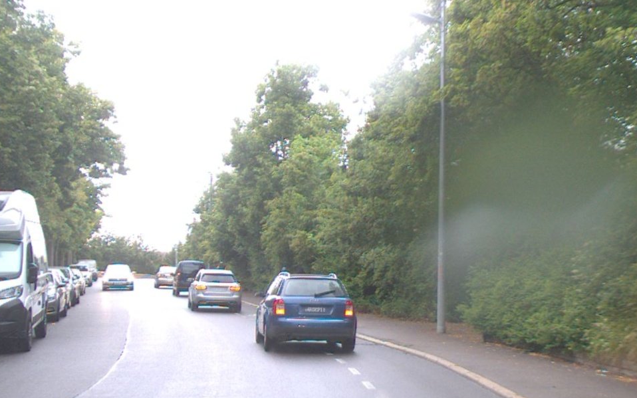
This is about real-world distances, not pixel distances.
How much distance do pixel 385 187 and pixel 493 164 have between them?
23.9ft

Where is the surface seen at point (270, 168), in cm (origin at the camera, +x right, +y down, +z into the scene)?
(-222, -138, 5148)

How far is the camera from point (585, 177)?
26166 mm

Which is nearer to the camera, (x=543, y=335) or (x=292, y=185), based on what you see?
(x=543, y=335)

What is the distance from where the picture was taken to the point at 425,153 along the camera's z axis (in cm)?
2826

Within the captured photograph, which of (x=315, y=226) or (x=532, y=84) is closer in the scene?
(x=532, y=84)

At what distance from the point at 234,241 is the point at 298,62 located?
13.3 metres

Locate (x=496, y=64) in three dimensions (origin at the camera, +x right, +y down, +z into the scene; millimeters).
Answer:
(4441, -3201, 26775)

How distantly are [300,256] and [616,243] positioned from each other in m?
29.0

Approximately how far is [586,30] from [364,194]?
57.4ft

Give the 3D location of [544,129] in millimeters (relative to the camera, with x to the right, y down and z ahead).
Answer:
(5579, -1644, 26284)

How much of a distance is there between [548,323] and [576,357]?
2.64ft

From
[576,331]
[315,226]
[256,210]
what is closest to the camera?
[576,331]

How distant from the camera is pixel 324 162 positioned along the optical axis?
46992 millimetres

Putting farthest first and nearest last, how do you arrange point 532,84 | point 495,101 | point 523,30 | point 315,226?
1. point 315,226
2. point 495,101
3. point 532,84
4. point 523,30

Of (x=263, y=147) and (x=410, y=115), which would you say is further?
(x=263, y=147)

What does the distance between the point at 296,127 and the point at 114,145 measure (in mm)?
8440

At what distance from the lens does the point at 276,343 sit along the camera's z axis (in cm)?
1960

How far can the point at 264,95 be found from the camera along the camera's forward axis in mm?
53123

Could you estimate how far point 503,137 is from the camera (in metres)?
26.6

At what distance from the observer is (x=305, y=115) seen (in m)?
52.3

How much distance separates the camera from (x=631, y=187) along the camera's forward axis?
1403 cm

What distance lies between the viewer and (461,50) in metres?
27.5
